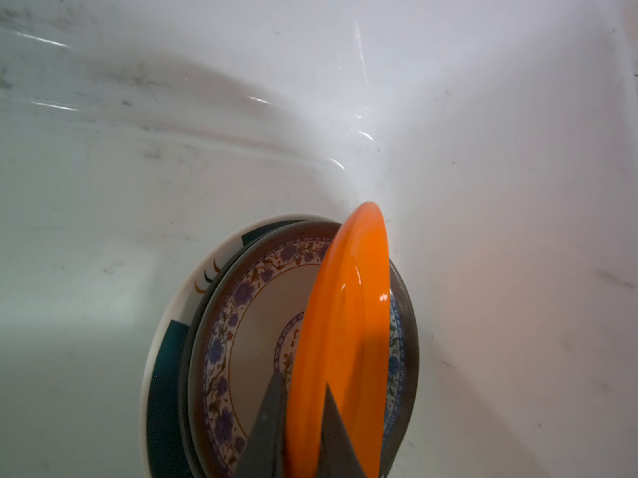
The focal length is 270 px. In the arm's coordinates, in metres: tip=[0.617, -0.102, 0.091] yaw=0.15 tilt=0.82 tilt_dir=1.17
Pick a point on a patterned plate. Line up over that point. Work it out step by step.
Patterned plate: at (252, 329)
Where the gripper would land: (246, 353)
Offset right in the picture ≈ 0.003 m
Offset up in the picture ≈ 0.012 m
Picture right, in the arm's axes = (cos(yaw), sin(yaw)) = (cos(0.15), sin(0.15)) = (0.989, 0.149)
Picture up, in the arm's axes = (-sin(yaw), cos(yaw)) = (-0.149, 0.989)
Move = offset right × picture right + offset up × picture up = 0.003 × (0.989, 0.149) + 0.012 × (-0.149, 0.989) = (0.001, 0.012) m
New position = tip + move = (0.617, -0.102) + (0.001, 0.012) = (0.618, -0.090) m
Distance to move = √(0.001² + 0.012²) = 0.012 m
Lined up already (within 0.02 m)? 0.012 < 0.02, so yes
